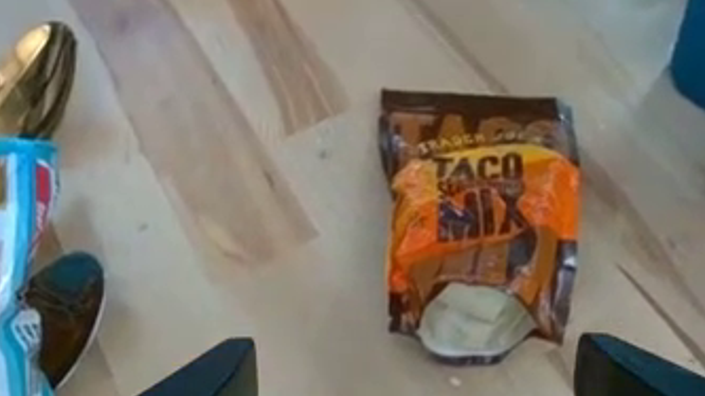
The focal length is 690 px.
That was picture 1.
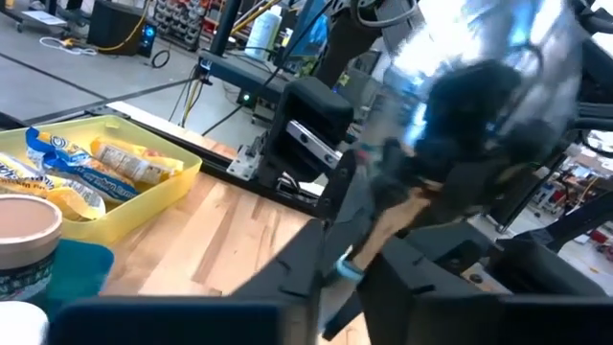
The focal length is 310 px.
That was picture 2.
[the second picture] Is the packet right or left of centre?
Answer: left
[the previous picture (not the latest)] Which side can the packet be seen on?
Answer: right
